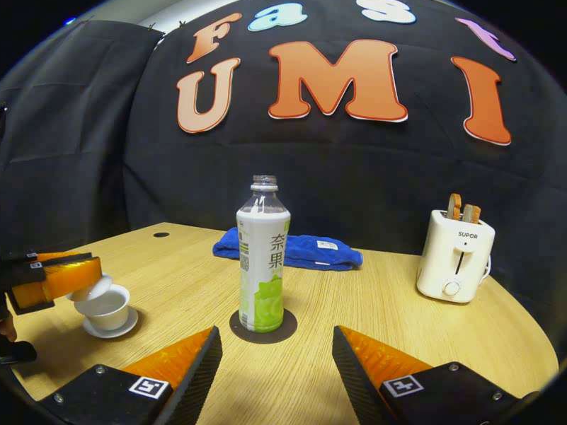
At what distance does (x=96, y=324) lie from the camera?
17.7cm

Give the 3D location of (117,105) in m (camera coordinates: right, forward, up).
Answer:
(-0.707, 0.688, 0.564)

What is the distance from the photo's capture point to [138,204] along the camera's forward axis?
79.0cm

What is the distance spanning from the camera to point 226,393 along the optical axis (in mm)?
144

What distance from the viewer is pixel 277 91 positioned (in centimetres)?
51.0

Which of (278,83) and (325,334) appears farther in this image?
(278,83)

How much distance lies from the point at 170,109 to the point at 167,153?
0.629 ft

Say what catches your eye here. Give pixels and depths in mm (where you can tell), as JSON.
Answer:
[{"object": "white toaster", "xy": [454, 264], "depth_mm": 296}, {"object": "uncapped water bottle", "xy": [262, 256]}, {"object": "dark round coaster", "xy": [244, 332], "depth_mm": 241}, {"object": "folded blue towel", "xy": [308, 250], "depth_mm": 474}, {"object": "wooden table", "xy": [386, 305], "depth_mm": 308}, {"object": "open white teacup", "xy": [106, 307], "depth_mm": 197}]

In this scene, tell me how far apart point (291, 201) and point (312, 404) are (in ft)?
1.627

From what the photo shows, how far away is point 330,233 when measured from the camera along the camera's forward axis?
1.832ft

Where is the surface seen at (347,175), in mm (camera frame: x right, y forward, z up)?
(148, 505, 98)

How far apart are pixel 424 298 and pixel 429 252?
0.093 metres

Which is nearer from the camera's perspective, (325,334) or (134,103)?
(325,334)

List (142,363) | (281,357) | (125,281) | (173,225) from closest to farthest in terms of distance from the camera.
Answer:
(142,363)
(281,357)
(125,281)
(173,225)

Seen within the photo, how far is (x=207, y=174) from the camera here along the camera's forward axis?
0.651 m

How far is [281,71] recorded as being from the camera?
0.486 m

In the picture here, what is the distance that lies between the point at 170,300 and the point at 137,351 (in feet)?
0.423

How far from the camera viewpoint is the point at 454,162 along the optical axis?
391mm
